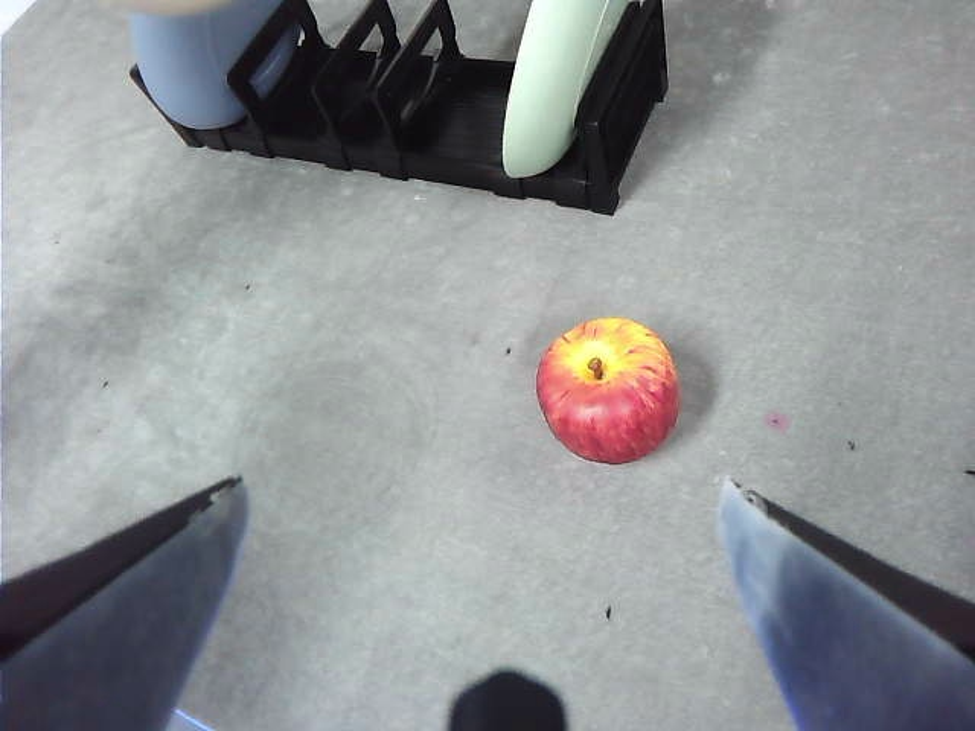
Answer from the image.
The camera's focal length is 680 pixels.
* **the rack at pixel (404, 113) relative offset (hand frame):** Left by 7 cm, up by 6 cm and forward by 43 cm.
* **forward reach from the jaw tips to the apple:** 19 cm.
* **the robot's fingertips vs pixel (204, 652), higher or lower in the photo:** Higher.
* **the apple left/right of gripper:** Right.
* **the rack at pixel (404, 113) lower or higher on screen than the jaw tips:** Higher.
